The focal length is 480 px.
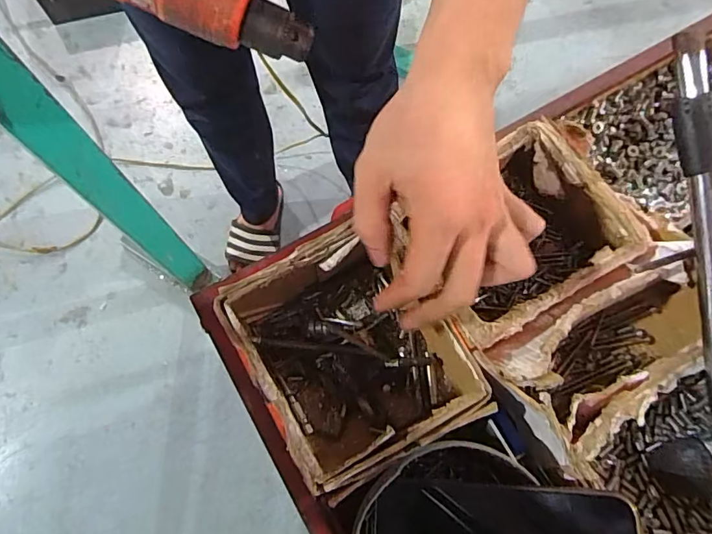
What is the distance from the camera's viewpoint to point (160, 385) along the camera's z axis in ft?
3.31

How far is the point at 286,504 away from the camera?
920mm

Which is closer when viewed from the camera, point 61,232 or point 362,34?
point 362,34

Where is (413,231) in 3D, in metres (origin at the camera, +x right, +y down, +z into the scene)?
(0.032, -0.020, 0.276)

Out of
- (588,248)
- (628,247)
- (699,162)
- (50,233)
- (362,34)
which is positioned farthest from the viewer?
(50,233)

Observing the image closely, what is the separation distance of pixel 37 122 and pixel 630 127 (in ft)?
1.94

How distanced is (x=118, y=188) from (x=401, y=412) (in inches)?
21.06

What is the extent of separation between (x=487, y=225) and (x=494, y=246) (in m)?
0.02

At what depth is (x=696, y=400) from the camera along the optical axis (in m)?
0.34

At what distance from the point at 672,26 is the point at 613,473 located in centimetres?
133.3

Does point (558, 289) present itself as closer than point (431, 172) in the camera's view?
No

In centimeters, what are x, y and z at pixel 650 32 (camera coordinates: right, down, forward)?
(75.5, -60.0, 126.1)

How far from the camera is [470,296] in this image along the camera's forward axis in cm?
29.1

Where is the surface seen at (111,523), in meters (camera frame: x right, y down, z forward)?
(-0.471, 0.497, 0.921)

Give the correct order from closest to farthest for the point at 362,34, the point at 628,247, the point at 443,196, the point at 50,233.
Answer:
1. the point at 443,196
2. the point at 628,247
3. the point at 362,34
4. the point at 50,233

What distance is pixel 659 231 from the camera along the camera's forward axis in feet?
1.15

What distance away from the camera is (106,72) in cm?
125.4

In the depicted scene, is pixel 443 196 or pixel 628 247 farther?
pixel 628 247

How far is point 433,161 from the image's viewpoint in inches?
10.47

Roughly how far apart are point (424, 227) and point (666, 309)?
237 mm

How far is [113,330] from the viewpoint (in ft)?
3.44

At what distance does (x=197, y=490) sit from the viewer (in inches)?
37.19

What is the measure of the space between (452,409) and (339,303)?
12.7 centimetres
